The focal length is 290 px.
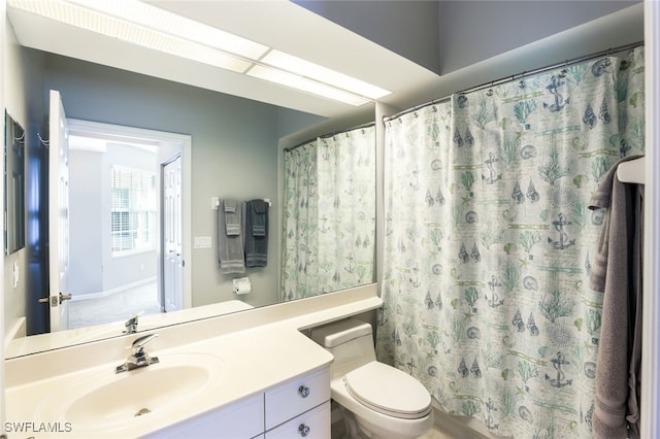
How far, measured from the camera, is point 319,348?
1395mm

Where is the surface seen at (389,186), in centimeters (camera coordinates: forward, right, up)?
(219, 45, 25)

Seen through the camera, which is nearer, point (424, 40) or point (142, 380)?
point (142, 380)

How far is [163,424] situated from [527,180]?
1863 millimetres

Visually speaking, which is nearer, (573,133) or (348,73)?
(573,133)

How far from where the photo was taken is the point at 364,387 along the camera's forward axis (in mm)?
1585

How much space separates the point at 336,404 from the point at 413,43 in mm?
2315

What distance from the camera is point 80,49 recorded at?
1.26 metres

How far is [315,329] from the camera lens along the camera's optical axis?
187 cm

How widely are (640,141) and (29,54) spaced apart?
2.56 meters

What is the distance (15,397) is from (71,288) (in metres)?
0.40

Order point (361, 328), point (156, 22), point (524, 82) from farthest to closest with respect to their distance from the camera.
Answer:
point (361, 328) > point (524, 82) > point (156, 22)

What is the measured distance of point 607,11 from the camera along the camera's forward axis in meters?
1.24

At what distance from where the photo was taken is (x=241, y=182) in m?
1.71

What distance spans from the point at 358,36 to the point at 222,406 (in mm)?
1650

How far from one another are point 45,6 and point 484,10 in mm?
2043

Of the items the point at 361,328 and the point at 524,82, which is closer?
the point at 524,82

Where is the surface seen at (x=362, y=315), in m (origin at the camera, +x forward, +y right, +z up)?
(2.26, 0.25, -0.75)

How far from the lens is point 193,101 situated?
1542mm

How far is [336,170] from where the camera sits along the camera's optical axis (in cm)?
228

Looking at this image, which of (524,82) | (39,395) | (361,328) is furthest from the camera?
(361,328)

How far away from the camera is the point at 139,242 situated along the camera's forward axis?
1.39 metres

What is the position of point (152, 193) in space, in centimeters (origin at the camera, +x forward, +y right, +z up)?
(142, -87, 13)
